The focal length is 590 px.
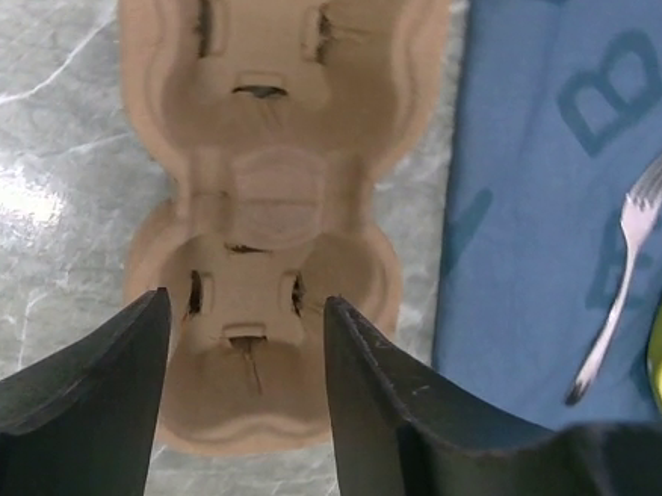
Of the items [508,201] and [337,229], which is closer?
[337,229]

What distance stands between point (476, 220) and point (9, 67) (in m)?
0.220

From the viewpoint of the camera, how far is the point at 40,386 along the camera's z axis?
0.083 metres

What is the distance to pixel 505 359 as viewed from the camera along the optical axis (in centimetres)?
33.7

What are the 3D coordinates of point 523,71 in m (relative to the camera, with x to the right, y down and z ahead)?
(0.087, -0.081, 0.278)

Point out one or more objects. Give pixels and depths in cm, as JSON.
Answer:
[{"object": "cup carrier", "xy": [278, 195], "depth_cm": 20.2}]

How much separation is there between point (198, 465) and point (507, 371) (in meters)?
0.178

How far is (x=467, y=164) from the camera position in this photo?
0.288 m

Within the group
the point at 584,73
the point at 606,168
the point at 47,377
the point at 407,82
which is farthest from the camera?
the point at 606,168

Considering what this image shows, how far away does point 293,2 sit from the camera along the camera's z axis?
0.220 meters

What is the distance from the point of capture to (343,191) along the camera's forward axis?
21.3 centimetres

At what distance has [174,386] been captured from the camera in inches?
9.12

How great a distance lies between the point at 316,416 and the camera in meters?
0.247

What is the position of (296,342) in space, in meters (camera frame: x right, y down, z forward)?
(-0.016, 0.043, 0.272)

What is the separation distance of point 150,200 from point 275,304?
0.073 m

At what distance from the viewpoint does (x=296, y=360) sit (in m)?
0.265

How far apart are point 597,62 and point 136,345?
0.263 metres

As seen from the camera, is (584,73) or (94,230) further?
(584,73)
